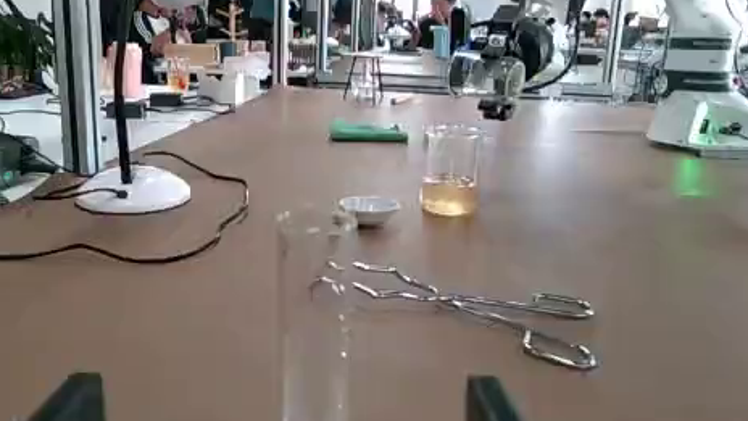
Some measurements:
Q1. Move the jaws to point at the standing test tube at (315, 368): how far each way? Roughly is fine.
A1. 7 mm right and 6 mm up

